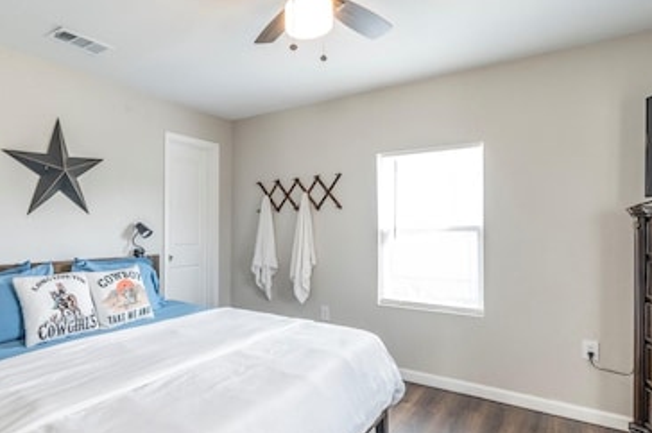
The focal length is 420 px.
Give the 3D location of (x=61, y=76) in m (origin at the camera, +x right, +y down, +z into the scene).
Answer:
(-1.98, -1.05, 2.80)

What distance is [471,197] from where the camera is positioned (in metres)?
3.48

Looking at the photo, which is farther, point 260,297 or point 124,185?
point 260,297

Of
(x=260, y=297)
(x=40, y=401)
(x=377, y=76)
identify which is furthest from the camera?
(x=260, y=297)

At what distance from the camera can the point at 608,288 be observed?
2.99m

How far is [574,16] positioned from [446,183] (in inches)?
52.6

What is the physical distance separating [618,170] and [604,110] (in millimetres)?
399

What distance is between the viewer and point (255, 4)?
7.30 ft

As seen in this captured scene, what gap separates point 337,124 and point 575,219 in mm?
1963

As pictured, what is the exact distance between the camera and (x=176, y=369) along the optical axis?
168cm

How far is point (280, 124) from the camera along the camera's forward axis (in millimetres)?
4220

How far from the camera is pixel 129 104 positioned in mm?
3350

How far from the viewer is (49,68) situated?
2.71 m

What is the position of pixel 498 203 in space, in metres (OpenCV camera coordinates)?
(1.20, -0.09, 3.31)

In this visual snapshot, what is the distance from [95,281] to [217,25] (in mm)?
1761

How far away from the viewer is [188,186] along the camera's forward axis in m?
4.07

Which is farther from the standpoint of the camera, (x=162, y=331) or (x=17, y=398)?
(x=162, y=331)

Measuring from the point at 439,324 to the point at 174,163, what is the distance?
277 centimetres

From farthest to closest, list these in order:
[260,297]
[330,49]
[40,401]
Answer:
[260,297]
[330,49]
[40,401]

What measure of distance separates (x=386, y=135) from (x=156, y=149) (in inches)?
80.4

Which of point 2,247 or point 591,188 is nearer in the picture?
point 2,247

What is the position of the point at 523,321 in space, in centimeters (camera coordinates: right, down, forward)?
(134, 75, 322)

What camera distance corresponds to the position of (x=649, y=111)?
2.72 meters
